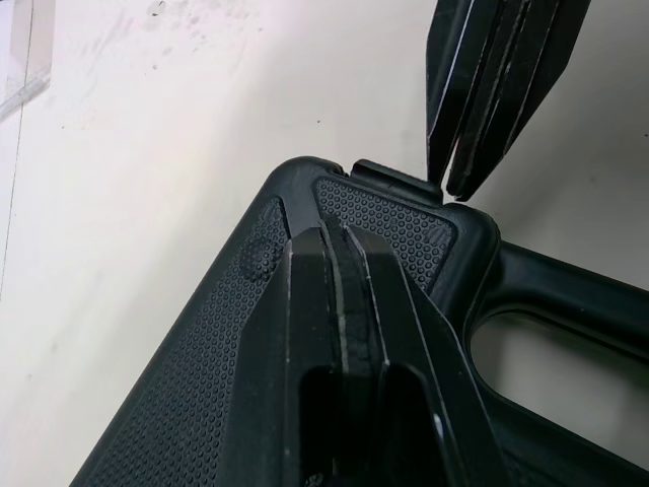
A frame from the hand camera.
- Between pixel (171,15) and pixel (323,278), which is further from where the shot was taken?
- Pixel (171,15) is the farther one.
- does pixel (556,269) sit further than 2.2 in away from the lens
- yes
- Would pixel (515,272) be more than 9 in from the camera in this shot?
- no
